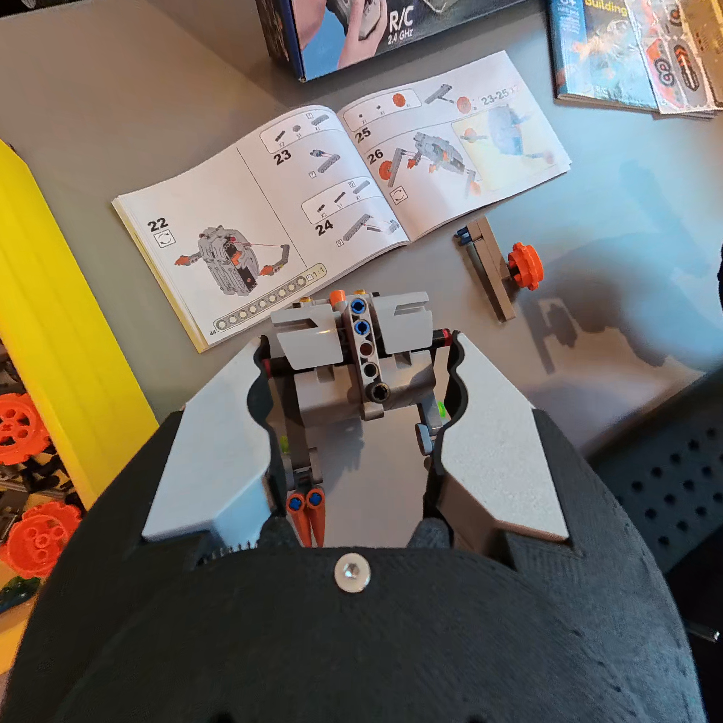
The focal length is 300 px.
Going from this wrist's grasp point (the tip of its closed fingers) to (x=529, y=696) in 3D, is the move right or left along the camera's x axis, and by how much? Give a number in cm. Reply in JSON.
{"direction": "right", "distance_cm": 2.2}

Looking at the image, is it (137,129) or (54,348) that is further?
(137,129)

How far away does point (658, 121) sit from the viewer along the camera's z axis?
12.10 inches

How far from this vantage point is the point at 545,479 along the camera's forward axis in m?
0.069

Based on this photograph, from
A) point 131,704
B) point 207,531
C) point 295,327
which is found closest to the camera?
point 131,704

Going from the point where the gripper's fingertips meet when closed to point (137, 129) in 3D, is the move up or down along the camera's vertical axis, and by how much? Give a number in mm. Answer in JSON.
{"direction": "up", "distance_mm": 158}

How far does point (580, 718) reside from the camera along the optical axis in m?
0.037

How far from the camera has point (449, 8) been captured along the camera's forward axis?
241mm

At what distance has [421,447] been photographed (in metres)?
0.145

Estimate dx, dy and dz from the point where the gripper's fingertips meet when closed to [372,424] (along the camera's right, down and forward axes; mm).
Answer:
(9, 62, 77)

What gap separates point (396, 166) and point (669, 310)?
28.5 centimetres

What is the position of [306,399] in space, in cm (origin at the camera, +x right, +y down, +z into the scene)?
(-2.1, 1.4, 11.5)

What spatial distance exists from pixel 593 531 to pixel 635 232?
0.349 metres

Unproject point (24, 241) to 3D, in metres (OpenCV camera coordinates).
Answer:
(-0.173, -0.061, 0.156)

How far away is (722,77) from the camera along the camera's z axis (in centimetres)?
32.6

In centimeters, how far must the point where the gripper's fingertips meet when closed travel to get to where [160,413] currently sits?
15.7

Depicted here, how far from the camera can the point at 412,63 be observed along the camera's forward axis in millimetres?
270

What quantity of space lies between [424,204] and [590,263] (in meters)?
0.165

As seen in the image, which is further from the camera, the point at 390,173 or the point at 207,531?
the point at 390,173

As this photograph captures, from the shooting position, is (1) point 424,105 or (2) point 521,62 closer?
(1) point 424,105

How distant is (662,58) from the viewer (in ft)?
1.030

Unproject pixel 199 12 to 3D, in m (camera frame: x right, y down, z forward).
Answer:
(-0.130, -0.280, 0.244)

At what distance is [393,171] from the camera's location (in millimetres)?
246

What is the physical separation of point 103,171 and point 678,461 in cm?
49.0

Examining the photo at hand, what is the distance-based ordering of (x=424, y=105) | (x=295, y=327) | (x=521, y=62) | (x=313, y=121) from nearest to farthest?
(x=295, y=327) < (x=313, y=121) < (x=424, y=105) < (x=521, y=62)

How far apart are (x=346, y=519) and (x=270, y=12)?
356mm

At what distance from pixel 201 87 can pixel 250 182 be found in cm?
9.3
